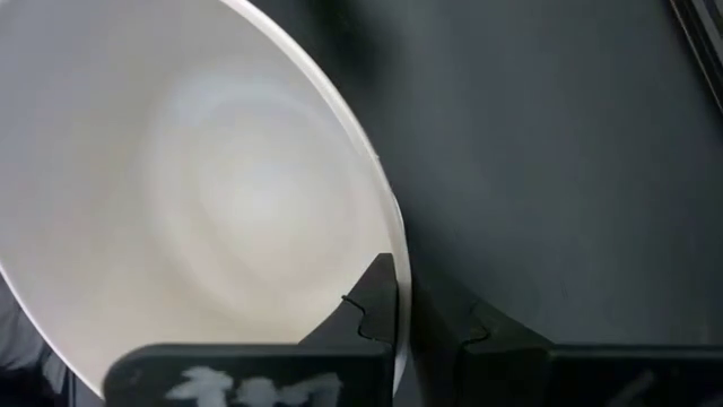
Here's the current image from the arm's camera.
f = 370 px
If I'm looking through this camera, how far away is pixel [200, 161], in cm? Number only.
15.5
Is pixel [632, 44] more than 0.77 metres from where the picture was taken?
No.
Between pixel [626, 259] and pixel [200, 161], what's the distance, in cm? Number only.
33.4
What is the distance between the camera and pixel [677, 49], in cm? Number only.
31.7
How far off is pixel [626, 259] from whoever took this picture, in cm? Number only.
30.4
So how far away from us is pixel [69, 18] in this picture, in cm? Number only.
11.9
